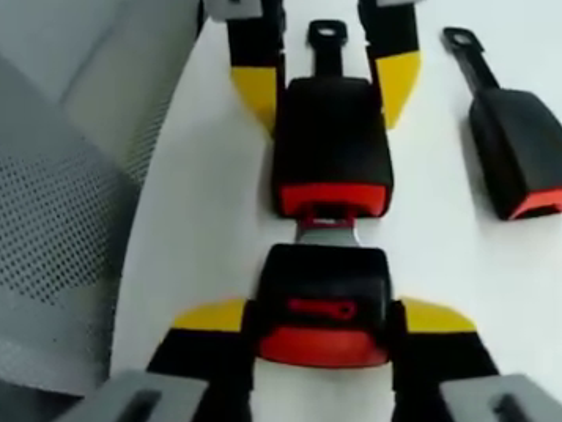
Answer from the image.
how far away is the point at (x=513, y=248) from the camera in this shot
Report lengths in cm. 13.4 centimetres from the camera.
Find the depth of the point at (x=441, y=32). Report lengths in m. 0.205 metres, roughly.
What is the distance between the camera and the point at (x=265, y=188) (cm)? That's 16.5 centimetres.
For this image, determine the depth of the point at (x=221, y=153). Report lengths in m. Looks like 0.176 metres.
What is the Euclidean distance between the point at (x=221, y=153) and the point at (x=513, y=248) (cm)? I'd say 16.0 centimetres.
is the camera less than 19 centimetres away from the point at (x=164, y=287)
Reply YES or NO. YES.
